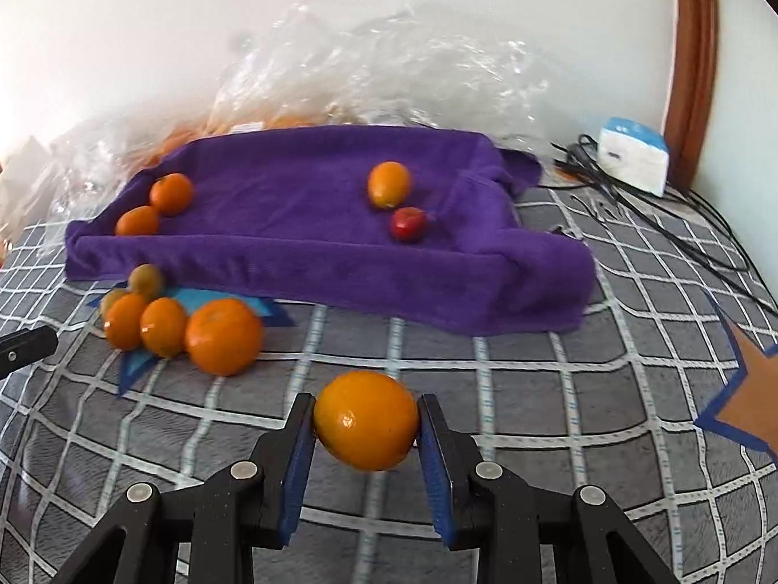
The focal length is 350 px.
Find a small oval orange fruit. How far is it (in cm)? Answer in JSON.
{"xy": [388, 184], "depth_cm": 24.1}
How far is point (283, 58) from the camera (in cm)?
35.3
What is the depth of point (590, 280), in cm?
15.7
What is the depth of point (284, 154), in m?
0.333
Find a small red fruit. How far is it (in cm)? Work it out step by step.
Pixel: (408, 223)
Edge pixels: (390, 224), (427, 224)
Span in the image = 427 - 390 = 37 px
Physical span ≈ 2.3 cm
Depth = focal length * physical span / span in the image = 350 * 2.3 / 37 = 21.8 cm
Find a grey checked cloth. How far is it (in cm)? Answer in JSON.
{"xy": [577, 411], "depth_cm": 13.6}
